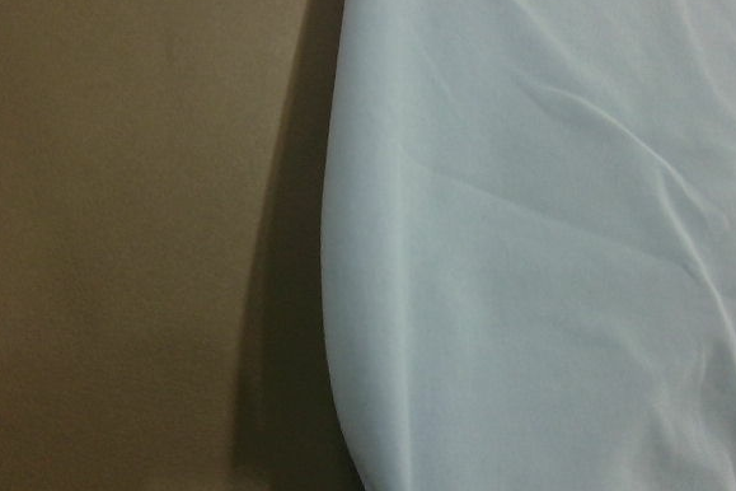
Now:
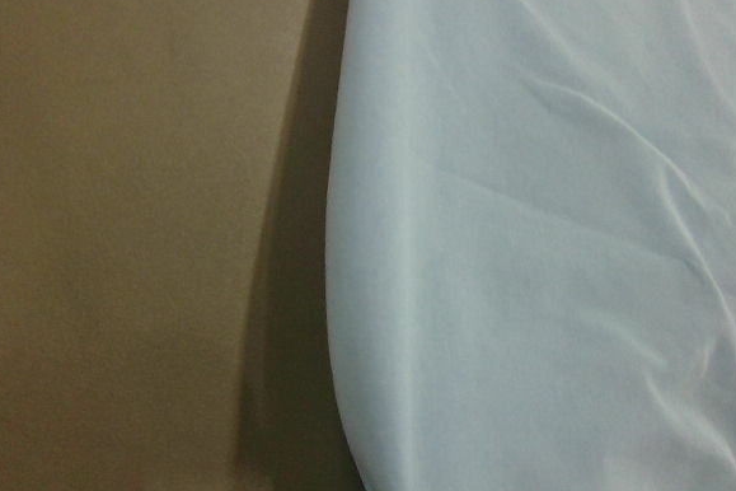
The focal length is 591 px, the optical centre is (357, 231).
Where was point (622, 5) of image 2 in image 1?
[620, 9]
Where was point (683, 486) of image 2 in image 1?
[679, 489]
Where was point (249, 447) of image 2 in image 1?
[246, 451]
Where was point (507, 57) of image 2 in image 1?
[505, 61]
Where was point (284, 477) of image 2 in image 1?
[280, 481]
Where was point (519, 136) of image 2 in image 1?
[517, 140]
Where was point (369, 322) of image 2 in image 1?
[366, 326]
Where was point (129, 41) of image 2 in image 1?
[127, 46]
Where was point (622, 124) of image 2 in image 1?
[620, 127]
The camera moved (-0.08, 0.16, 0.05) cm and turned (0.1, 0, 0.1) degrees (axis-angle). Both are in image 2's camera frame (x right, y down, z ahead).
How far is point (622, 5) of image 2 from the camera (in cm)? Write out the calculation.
Same point in image 1: (620, 9)
Lens distortion: small
With the camera's turn undone = (620, 9) rotated by (-0.1, 0, -0.1) degrees = (619, 10)
Disparity in y = 10 - 5 = 5 px, too small to triangulate
Estimated depth: about 28.5 cm
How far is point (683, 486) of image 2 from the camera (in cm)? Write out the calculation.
Same point in image 1: (679, 489)
Lens distortion: small
With the camera's turn undone = (679, 489) rotated by (-0.1, 0, -0.1) degrees = (680, 490)
Disparity in y = 490 - 486 = 4 px, too small to triangulate
Estimated depth: about 26.7 cm
